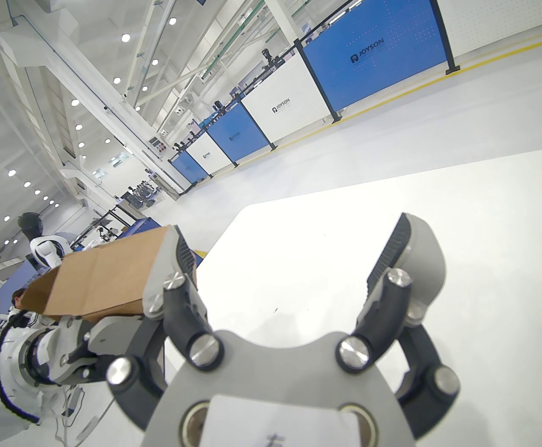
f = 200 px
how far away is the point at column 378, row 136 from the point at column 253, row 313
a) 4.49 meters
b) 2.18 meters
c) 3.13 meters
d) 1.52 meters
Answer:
b) 2.18 meters
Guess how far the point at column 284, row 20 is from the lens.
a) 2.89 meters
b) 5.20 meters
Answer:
a) 2.89 meters
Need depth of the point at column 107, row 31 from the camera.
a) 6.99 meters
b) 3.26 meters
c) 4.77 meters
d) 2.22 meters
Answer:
b) 3.26 meters
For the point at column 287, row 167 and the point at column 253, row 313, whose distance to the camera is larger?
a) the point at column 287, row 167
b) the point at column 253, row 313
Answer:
a) the point at column 287, row 167
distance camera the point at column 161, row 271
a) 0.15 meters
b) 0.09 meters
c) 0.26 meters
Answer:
b) 0.09 meters
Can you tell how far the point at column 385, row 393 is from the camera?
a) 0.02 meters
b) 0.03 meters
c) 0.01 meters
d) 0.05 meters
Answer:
d) 0.05 meters
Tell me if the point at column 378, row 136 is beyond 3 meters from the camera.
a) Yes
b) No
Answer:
b) No
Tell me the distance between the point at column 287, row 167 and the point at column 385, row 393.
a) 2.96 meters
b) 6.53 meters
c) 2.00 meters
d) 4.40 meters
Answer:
a) 2.96 meters
